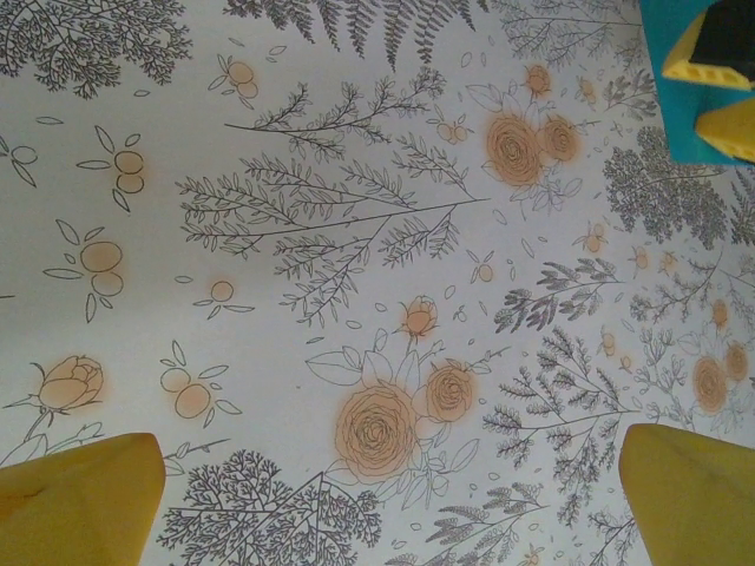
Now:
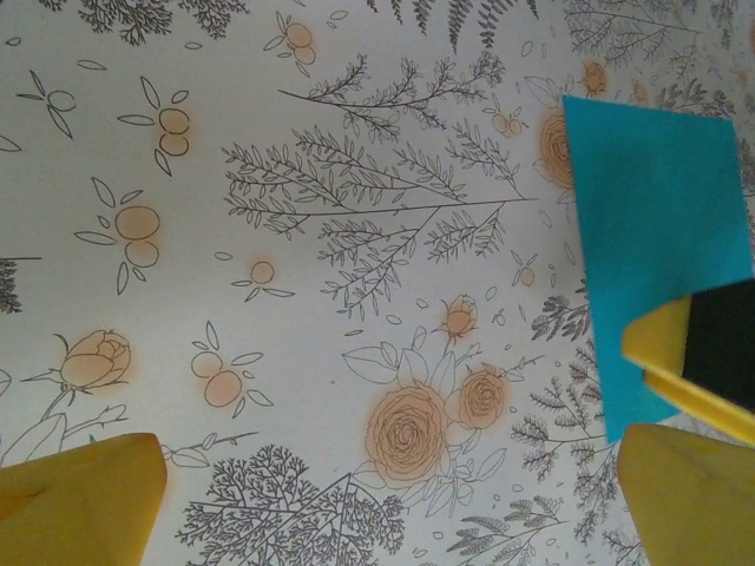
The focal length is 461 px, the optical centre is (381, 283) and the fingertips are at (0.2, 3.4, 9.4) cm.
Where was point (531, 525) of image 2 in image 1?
[512, 512]
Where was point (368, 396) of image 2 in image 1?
[334, 398]
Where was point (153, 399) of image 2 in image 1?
[127, 415]
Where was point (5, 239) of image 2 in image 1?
out of view
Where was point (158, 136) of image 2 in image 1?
[115, 177]
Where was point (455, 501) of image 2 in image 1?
[431, 493]
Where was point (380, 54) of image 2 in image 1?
[320, 81]
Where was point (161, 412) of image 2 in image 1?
[135, 426]
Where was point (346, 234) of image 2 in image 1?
[300, 249]
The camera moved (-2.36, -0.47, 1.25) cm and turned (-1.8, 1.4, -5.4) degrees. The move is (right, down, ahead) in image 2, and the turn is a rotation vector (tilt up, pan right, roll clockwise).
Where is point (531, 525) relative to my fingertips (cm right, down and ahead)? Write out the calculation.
Match in image 1: (512, 512)
Lens distortion: small
Corrected for the turn = (512, 512) rotated by (1.8, -1.4, 5.4) degrees = (477, 503)
Disparity in x = 477 - 531 = -54 px
Pixels from centre = 477 - 381 = 96 px
Depth = (focal length * move right - pixels from centre * move ahead) / disparity = (461 * (-2.36) - 96 * 1.25) / (-54) = (-1087.96 - 120) / (-54) = -1207.96 / (-54) = 22.4 cm
Right of the camera: about 7.4 cm
Down from the camera: about 11.9 cm
From the fingertips = (right, down, depth) - fingertips = (7.4, 11.9, 22.4) - (0.2, 3.4, 9.4) = (7.2, 8.5, 13.0) cm
Between the fingers? no
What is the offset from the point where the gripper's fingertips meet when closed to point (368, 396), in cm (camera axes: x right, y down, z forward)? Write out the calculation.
Match in image 1: (334, 398)
Lens distortion: small
Corrected for the turn = (334, 398) rotated by (1.8, -1.4, 5.4) degrees = (313, 378)
Disparity in x = 313 - 368 = -55 px
Pixels from centre = 313 - 381 = -68 px
Depth = (focal length * move right - pixels from centre * move ahead) / disparity = (461 * (-2.36) - (-68) * 1.25) / (-55) = (-1087.96 - (-85)) / (-55) = -1002.96 / (-55) = 18.2 cm
Right of the camera = (x - centre x) * depth / focal length = (368 - 381) * 18.2 / 461 = -0.5 cm
Down from the camera = (y - centre y) * depth / focal length = (396 - 283) * 18.2 / 461 = 4.5 cm
From the fingertips = (right, down, depth) - fingertips = (-0.5, 4.5, 18.2) - (0.2, 3.4, 9.4) = (-0.7, 1.1, 8.8) cm
Between the fingers? no
